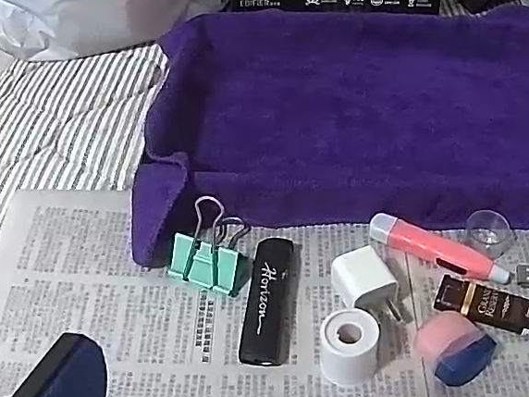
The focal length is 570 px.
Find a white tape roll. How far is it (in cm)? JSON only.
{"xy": [350, 346], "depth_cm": 26.3}
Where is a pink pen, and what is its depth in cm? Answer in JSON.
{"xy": [434, 247], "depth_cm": 33.0}
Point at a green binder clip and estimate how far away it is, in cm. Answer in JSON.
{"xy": [207, 261], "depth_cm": 31.4}
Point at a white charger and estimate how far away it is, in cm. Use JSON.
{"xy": [364, 279], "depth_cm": 29.8}
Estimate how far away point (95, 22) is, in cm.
46.3
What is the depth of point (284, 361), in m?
0.288
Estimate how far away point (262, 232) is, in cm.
35.1
